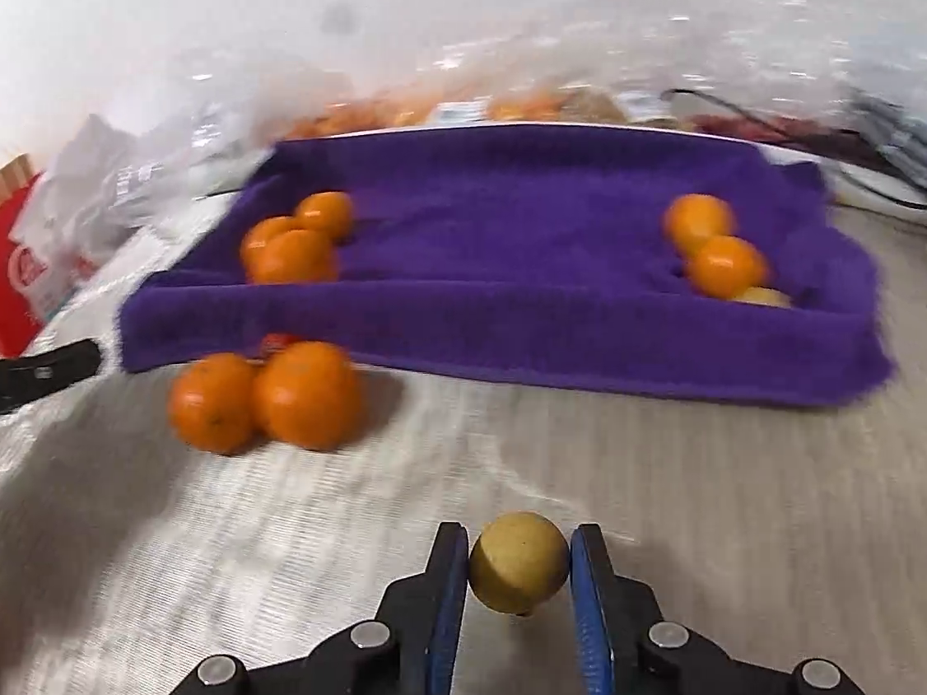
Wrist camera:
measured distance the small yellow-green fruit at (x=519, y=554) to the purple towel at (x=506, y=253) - 18.1 cm
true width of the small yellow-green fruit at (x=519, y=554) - 2.4 cm
